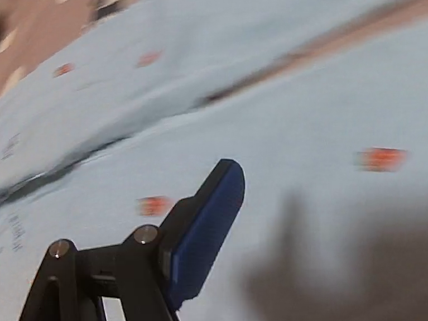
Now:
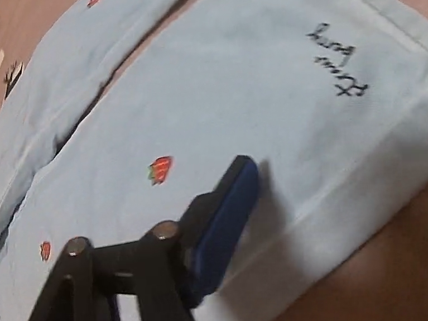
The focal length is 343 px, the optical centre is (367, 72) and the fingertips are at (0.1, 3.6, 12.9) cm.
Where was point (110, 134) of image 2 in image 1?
[308, 111]
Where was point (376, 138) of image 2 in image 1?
out of view
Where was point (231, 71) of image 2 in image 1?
out of view
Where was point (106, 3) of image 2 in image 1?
out of view
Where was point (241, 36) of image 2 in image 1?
out of view
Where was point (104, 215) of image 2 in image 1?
[290, 191]
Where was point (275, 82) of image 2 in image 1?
out of view
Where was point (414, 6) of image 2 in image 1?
out of view
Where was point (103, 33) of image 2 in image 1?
[282, 5]
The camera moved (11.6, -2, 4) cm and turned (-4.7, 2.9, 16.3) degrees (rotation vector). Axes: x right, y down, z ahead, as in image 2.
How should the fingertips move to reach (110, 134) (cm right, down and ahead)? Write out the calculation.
In image 1: (308, 111)
Lens distortion: too large to triangulate
Depth ≈ 16.1 cm
Right of the camera ≈ -15.4 cm
Down from the camera ≈ 3.7 cm
From the fingertips = (right, down, depth) - fingertips = (-15.4, 3.7, 16.1) - (0.1, 3.6, 12.9) = (-15.5, 0.1, 3.2) cm
Between the fingers? no
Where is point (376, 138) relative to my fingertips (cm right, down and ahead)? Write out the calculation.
In image 1: out of view, so can't triangulate
Depth ≈ 13.2 cm
Right of the camera = (x - centre x) · depth / focal length = (376 - 367) · 13.2 / 343 = 0.3 cm
Down from the camera = (y - centre y) · depth / focal length = (138 - 72) · 13.2 / 343 = 2.5 cm
From the fingertips = (right, down, depth) - fingertips = (0.3, 2.5, 13.2) - (0.1, 3.6, 12.9) = (0.2, -1.1, 0.3) cm
Between the fingers? maybe
